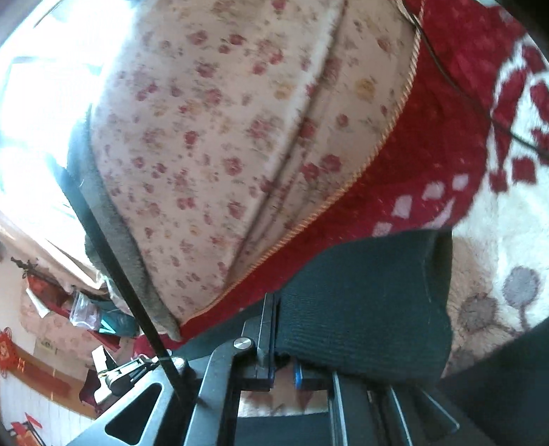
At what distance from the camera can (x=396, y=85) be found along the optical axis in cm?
16.7

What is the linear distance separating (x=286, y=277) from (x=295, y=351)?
0.19 meters

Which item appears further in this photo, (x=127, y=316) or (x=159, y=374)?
(x=127, y=316)

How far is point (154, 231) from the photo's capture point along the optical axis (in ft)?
1.42

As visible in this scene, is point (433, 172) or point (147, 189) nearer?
point (433, 172)

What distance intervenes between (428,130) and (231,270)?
13.60 inches

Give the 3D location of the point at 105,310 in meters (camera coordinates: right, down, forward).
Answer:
(-0.976, 0.467, 0.890)

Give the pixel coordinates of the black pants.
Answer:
(364, 312)

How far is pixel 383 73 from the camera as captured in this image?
166 millimetres

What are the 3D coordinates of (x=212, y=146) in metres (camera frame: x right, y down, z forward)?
(-0.091, -0.113, 0.297)

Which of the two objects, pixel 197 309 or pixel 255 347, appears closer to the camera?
pixel 255 347

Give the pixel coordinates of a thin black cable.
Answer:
(445, 73)

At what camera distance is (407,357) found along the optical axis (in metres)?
0.06

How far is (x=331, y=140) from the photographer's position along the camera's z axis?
8.78 inches

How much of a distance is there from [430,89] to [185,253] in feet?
1.48

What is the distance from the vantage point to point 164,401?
4.3cm

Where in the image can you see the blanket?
(435, 153)

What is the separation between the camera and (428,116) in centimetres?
14.7

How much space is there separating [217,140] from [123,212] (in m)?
0.34

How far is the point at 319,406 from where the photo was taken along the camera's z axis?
112 millimetres
